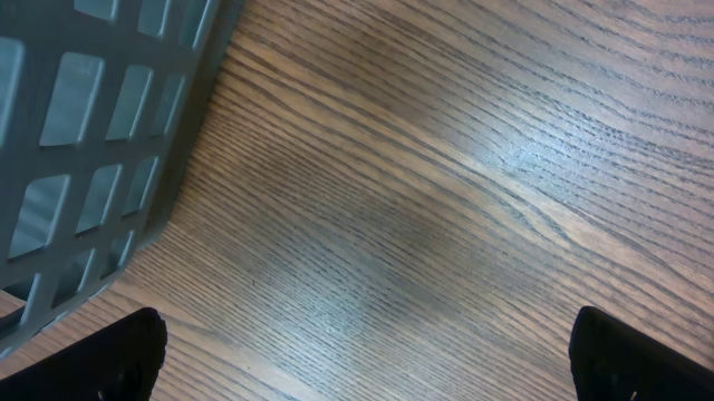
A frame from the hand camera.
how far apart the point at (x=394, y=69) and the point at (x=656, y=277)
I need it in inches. 6.4 in.
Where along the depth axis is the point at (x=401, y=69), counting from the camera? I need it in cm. 17.7 cm.
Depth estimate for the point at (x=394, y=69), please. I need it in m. 0.177 m.
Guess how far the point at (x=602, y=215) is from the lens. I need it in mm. 173 mm.
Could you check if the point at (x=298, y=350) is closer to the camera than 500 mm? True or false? True.
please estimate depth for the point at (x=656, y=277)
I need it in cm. 17.4 cm.
